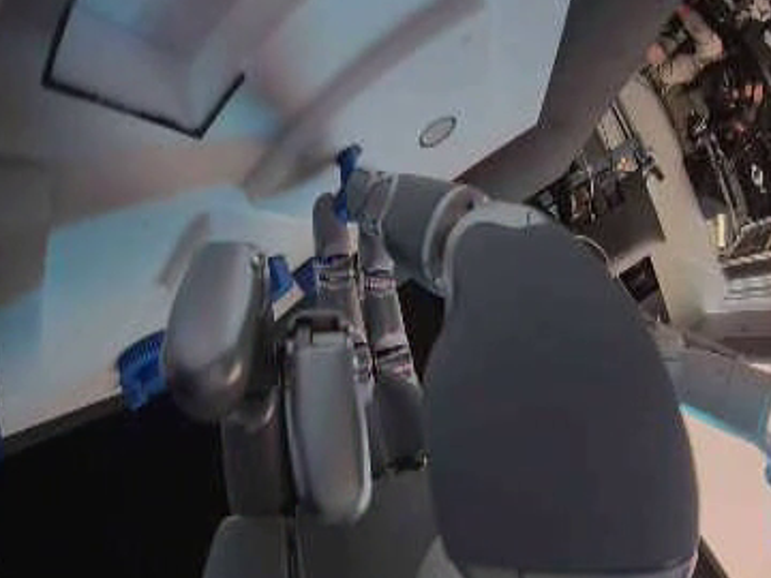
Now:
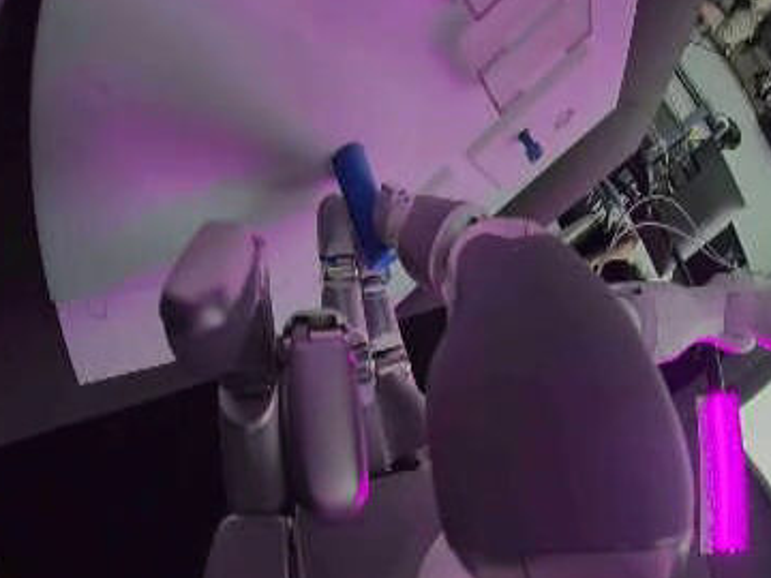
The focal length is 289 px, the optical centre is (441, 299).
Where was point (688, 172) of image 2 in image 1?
[611, 201]
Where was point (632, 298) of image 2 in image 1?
hidden
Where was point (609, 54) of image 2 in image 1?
[527, 32]
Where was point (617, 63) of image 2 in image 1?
[542, 54]
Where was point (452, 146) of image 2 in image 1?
[195, 185]
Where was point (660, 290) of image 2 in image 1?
hidden
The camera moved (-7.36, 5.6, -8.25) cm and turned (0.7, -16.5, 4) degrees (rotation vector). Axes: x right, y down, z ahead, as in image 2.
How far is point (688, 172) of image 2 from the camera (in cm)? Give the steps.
In image 1: (611, 201)
Lens distortion: too large to triangulate
Estimated depth ≈ 109.9 cm
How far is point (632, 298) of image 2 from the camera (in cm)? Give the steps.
In image 1: hidden, so can't triangulate
Estimated depth ≈ 35.9 cm
